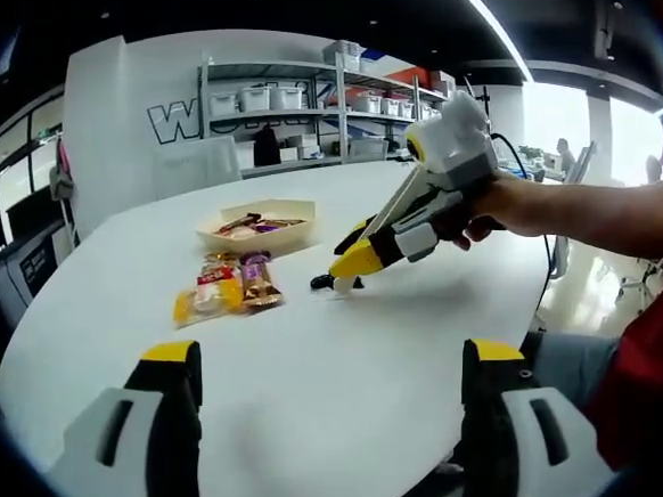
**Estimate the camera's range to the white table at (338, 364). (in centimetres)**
16.0 cm

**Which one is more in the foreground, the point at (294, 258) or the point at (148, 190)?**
the point at (294, 258)

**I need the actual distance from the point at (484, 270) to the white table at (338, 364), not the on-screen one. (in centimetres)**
21.0 cm

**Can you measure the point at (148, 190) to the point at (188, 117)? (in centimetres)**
90.3 cm

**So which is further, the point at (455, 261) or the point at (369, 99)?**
the point at (369, 99)

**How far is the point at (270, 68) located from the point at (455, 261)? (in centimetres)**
274.1 cm

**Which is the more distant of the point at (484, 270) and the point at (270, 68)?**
the point at (270, 68)

